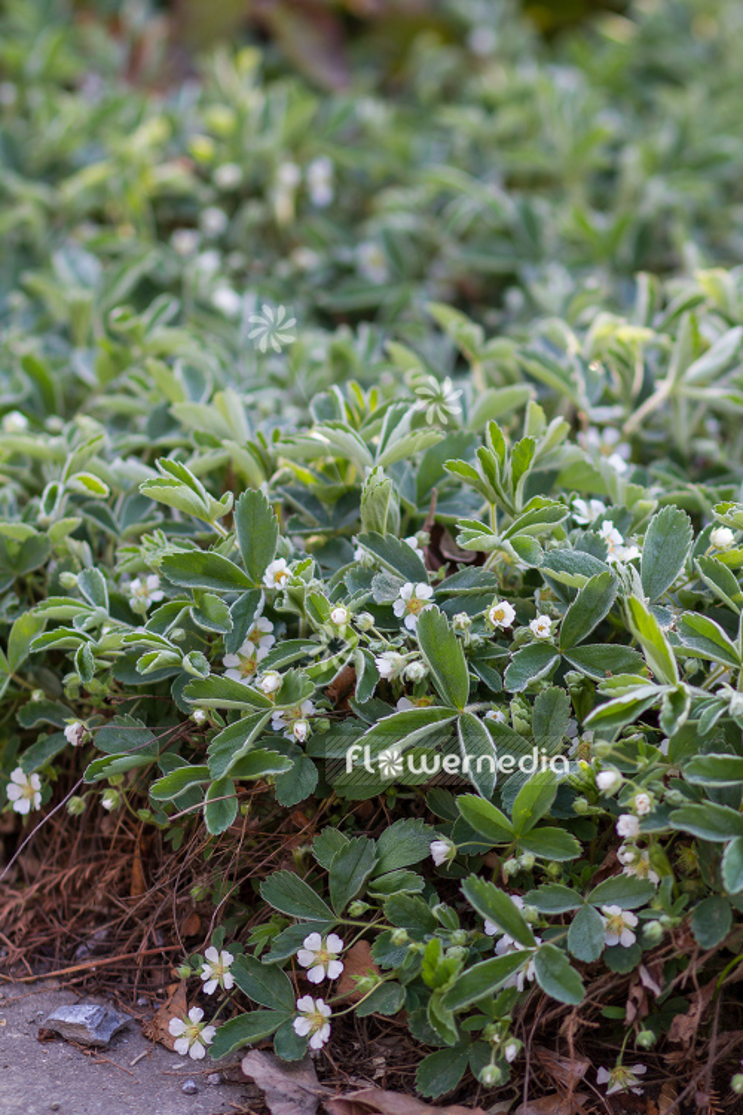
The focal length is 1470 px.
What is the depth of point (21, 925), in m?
0.640
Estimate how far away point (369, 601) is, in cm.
60.0
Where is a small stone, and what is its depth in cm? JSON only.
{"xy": [86, 1023], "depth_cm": 58.4}
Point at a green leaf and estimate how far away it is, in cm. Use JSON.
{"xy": [443, 657], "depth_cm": 56.9}
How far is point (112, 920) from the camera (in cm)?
63.3
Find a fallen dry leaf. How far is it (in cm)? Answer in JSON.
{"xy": [167, 1014], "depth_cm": 59.4}
